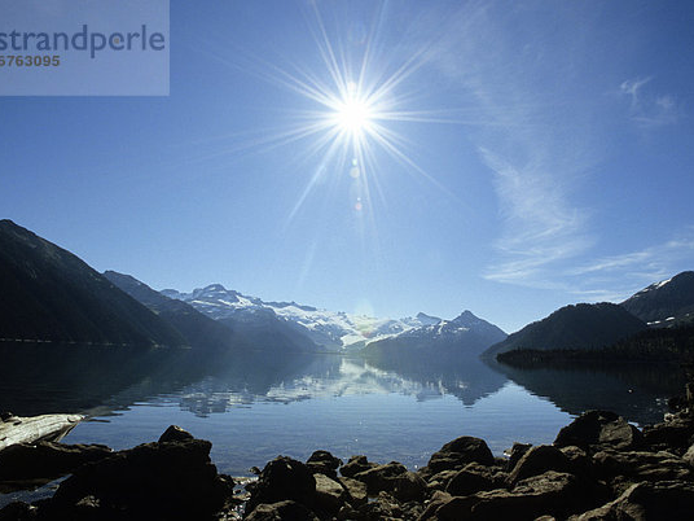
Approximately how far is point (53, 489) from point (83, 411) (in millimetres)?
28653

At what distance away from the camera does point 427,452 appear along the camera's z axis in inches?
1440

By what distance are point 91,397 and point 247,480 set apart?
44846mm

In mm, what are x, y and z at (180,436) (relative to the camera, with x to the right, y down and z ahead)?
(-9843, 10440, 23741)

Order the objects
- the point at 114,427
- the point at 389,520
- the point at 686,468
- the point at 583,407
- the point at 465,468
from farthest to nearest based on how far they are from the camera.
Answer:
the point at 583,407 → the point at 114,427 → the point at 465,468 → the point at 389,520 → the point at 686,468

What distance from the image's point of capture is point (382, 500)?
895 inches

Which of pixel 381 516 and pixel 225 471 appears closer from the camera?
pixel 381 516

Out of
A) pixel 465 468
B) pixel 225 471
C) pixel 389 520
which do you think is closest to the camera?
pixel 389 520

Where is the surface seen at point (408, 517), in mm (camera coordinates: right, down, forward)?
(3259, 13468, 20411)

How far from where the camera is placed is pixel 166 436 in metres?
23.7

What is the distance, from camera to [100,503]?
18.1 metres

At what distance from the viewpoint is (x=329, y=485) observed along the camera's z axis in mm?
22980

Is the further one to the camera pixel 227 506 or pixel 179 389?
pixel 179 389

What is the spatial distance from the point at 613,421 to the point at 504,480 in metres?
11.5

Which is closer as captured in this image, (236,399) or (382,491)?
(382,491)

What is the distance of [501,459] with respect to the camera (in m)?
31.4

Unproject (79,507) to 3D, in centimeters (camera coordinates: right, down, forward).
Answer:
(-1168, 1082, 1769)

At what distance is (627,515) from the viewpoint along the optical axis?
12.2m

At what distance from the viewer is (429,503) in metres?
20.4

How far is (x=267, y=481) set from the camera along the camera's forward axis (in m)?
21.0

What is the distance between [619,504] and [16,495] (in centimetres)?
2887

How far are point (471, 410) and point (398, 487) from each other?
157ft

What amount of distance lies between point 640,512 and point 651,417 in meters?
56.6
